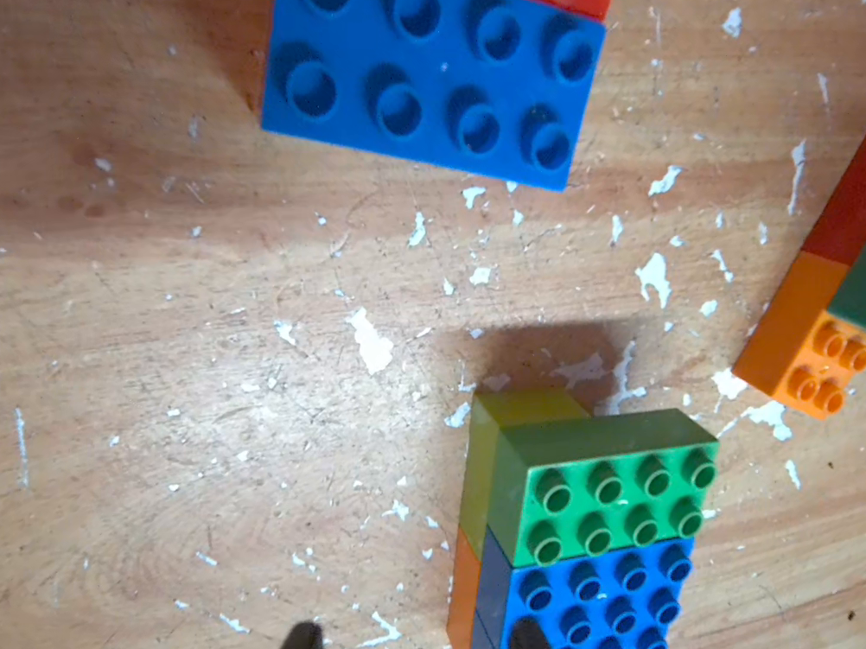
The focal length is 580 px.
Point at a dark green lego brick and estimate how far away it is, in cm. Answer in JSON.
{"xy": [598, 485], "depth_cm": 15.7}
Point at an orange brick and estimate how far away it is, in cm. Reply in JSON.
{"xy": [805, 355], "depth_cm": 20.1}
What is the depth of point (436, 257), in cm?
16.6
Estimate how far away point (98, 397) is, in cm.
15.1
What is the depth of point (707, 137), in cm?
18.0
